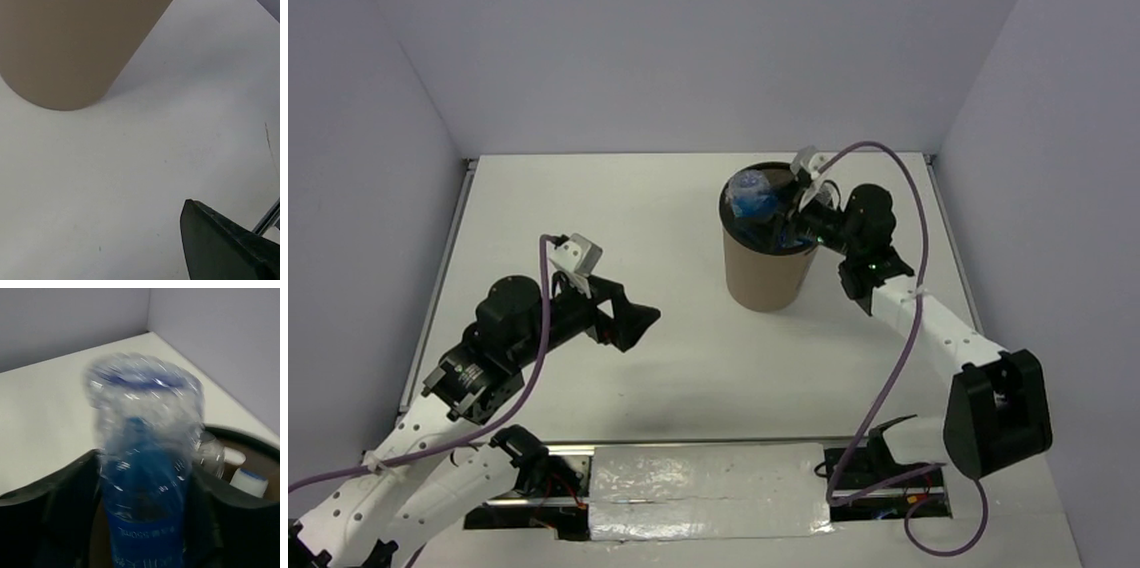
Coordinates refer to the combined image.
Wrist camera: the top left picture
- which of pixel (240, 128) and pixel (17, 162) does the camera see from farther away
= pixel (240, 128)
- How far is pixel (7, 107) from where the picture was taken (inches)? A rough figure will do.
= 17
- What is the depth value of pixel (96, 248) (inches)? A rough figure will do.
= 16
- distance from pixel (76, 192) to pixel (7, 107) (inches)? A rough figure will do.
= 5
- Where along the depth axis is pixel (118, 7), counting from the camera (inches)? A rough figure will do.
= 13
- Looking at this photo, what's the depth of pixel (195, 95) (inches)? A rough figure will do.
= 22
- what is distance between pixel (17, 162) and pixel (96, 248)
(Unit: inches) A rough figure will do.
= 5
